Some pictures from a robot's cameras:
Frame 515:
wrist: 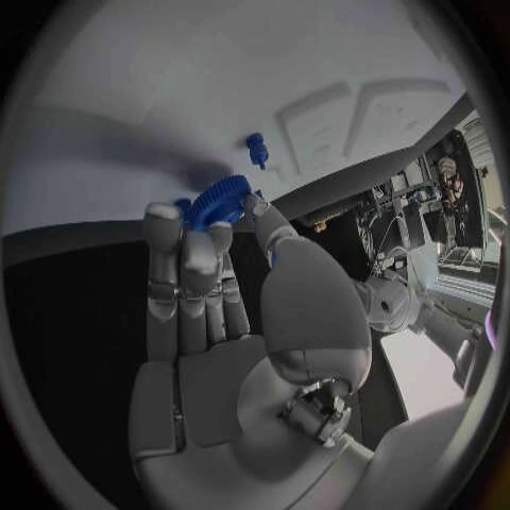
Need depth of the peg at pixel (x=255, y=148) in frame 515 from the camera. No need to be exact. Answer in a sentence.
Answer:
The camera sees the peg at pixel (x=255, y=148) in frame 515 at a depth of 9cm.
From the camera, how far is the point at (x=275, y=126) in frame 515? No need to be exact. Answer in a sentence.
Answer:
The distance between the camera and the point at (x=275, y=126) in frame 515 comes out to 9cm.
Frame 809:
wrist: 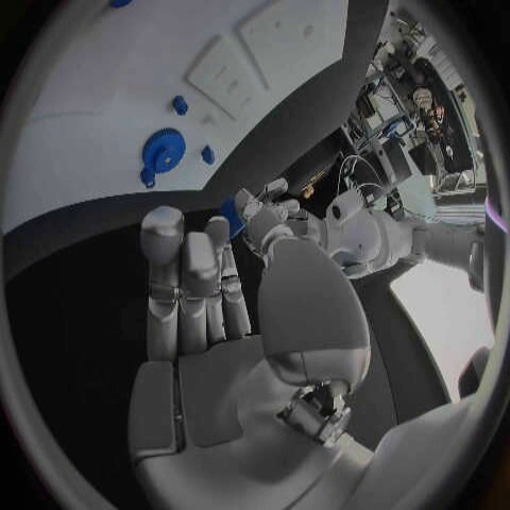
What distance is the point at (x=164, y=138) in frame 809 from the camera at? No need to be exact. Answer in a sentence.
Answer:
The z-distance from the camera to the point at (x=164, y=138) in frame 809 is 13cm.
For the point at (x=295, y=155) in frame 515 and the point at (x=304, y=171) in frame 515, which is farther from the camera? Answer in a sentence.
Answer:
Between the point at (x=295, y=155) in frame 515 and the point at (x=304, y=171) in frame 515, the greater distance from the camera belongs to the point at (x=304, y=171) in frame 515.
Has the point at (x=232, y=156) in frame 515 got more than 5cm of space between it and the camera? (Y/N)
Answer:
Y
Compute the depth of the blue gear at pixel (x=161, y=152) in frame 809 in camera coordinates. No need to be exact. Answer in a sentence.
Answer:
The blue gear at pixel (x=161, y=152) in frame 809 sits 14cm from the camera.
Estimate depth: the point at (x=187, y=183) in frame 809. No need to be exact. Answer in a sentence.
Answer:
The camera is separated from the point at (x=187, y=183) in frame 809 by 27cm.
